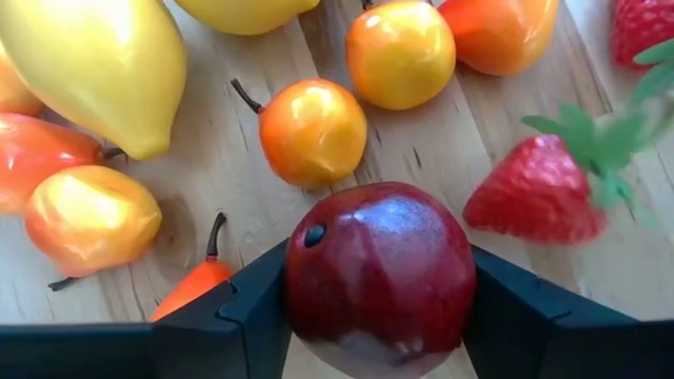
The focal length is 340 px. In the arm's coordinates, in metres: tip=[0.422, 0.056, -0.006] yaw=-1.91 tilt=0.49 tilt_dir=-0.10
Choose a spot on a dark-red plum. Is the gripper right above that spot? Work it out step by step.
Dark-red plum: at (380, 276)
Spot straight below the gripper: (377, 248)
Error right in the picture: about 0.001 m
Error up in the picture: about -0.004 m
Picture right, in the arm's axes = (cos(yaw), sin(yaw)) = (cos(-1.91), sin(-1.91)) = (-0.333, -0.943)
Picture up, in the arm's axes = (-sin(yaw), cos(yaw)) = (0.943, -0.333)
Move = error right * picture right + error up * picture up = 0.001 * (-0.333, -0.943) + (-0.004) * (0.943, -0.333) = (-0.004, 0.000) m
New position = tip + move = (0.422, 0.056) + (-0.004, 0.000) = (0.418, 0.056) m
Distance to move = sqrt((-0.004)^2 + 0.000^2) = 0.004 m
Lined up (within 0.02 m)? 0.004 < 0.02, so yes
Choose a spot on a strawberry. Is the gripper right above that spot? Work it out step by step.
Strawberry: at (542, 195)
Spot straight below the gripper: (377, 248)
Error right in the picture: about 0.043 m
Error up in the picture: about 0.014 m
Picture right, in the arm's axes = (cos(yaw), sin(yaw)) = (cos(-1.91), sin(-1.91)) = (-0.333, -0.943)
Picture up, in the arm's axes = (-sin(yaw), cos(yaw)) = (0.943, -0.333)
Move = error right * picture right + error up * picture up = 0.043 * (-0.333, -0.943) + 0.014 * (0.943, -0.333) = (-0.001, -0.045) m
New position = tip + move = (0.422, 0.056) + (-0.001, -0.045) = (0.421, 0.011) m
Distance to move = sqrt((-0.001)^2 + (-0.045)^2) = 0.045 m
Lined up (within 0.02 m)? 0.045 >= 0.02, so no
